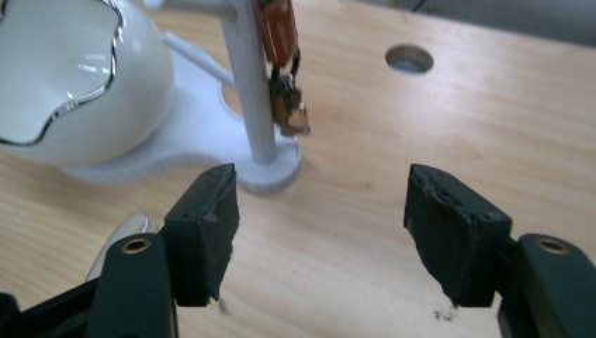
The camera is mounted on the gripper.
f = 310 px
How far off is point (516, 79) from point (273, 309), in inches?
12.2 in
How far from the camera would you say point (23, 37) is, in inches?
9.0 in
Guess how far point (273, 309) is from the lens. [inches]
7.7 in
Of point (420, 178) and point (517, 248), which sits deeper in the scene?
Point (420, 178)
